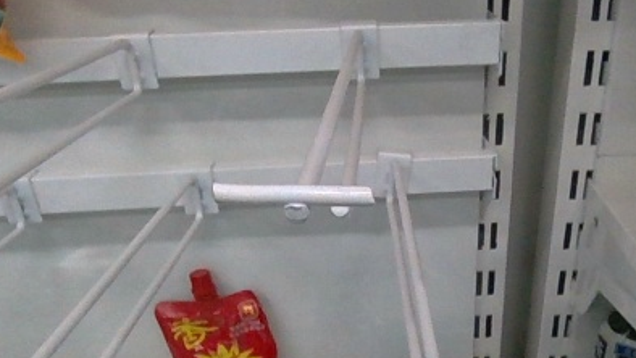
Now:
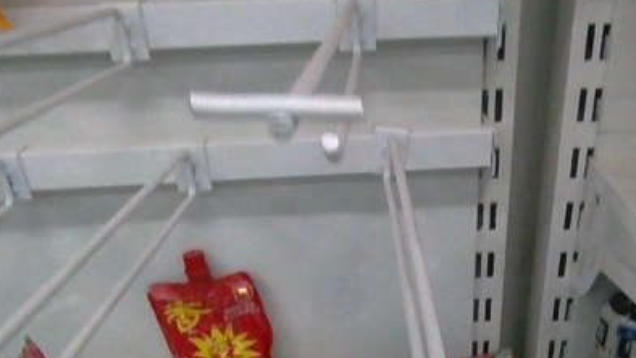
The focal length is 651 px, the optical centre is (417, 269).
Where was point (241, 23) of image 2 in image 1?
[248, 53]
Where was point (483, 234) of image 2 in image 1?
[484, 253]
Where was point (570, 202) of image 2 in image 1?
[569, 222]
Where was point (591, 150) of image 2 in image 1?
[590, 173]
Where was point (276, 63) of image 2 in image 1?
[282, 90]
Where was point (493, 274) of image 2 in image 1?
[493, 292]
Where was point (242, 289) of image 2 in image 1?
[248, 307]
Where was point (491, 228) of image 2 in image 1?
[492, 247]
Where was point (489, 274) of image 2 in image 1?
[490, 292]
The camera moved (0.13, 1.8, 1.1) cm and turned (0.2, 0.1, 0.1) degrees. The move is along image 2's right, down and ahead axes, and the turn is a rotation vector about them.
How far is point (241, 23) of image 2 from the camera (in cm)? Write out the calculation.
Same point in image 1: (248, 53)
Lens distortion: small
With the camera's turn undone = (248, 53) rotated by (-0.2, -0.1, -0.1) degrees = (247, 56)
Parallax in y = 56 - 23 = 33 px
Pixels from centre = 56 - 269 = -213 px
Depth = (focal length · move down - pixels from centre · move ahead) / parallax = (651 · 1.8 - (-213) · 1.1) / 33 = (1171.8 - (-234.3)) / 33 = 1406.1 / 33 = 42.6 cm
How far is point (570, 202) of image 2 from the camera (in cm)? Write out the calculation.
Same point in image 1: (569, 222)
Lens distortion: small
With the camera's turn undone = (569, 222) rotated by (-0.2, -0.1, -0.1) degrees = (568, 224)
Parallax in y = 224 - 202 = 22 px
Pixels from centre = 224 - 269 = -45 px
Depth = (focal length · move down - pixels from centre · move ahead) / parallax = (651 · 1.8 - (-45) · 1.1) / 22 = (1171.8 - (-49.5)) / 22 = 1221.3 / 22 = 55.5 cm
